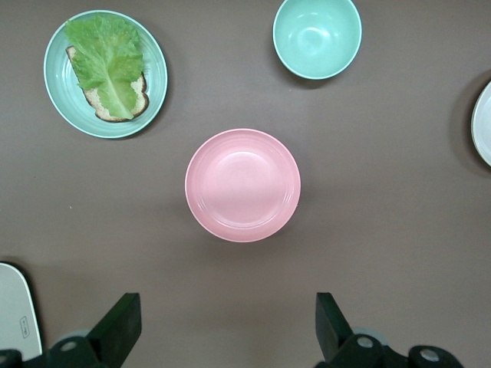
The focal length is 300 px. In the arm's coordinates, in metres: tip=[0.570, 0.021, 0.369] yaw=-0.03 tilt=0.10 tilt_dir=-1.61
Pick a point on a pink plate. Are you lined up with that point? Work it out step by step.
Pink plate: pixel (242, 176)
Where the gripper would land: (242, 183)
Error right in the picture ≈ 0.002 m
Error up in the picture ≈ 0.013 m
Picture right, in the arm's axes = (cos(yaw), sin(yaw)) = (cos(-0.03), sin(-0.03)) = (1.000, -0.030)
Picture up, in the arm's axes = (-sin(yaw), cos(yaw)) = (0.030, 1.000)
Move = error right · picture right + error up · picture up = 0.002 · (1.000, -0.030) + 0.013 · (0.030, 1.000) = (0.002, 0.013) m
New position = tip + move = (0.570, 0.021) + (0.002, 0.013) = (0.572, 0.034) m
Length of the move = √(0.002² + 0.013²) = 0.013 m
Lined up (within 0.02 m)? 0.013 < 0.02, so yes
